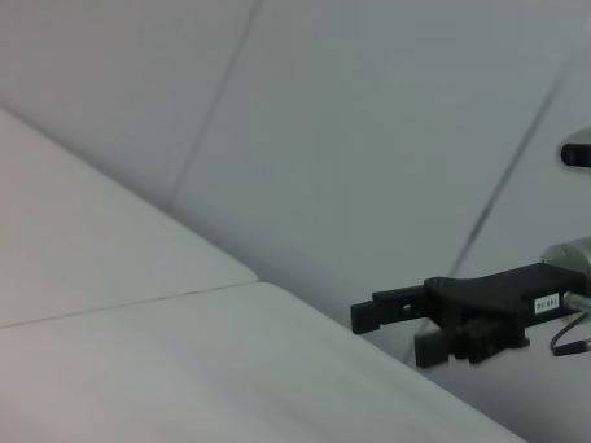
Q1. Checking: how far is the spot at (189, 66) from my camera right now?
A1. 41 in

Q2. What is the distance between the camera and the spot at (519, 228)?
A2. 35 in

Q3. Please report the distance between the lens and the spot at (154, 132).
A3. 42 in

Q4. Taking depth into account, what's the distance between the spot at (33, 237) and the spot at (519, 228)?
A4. 20 in

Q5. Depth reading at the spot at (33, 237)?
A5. 31 in

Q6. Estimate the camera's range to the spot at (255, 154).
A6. 40 in

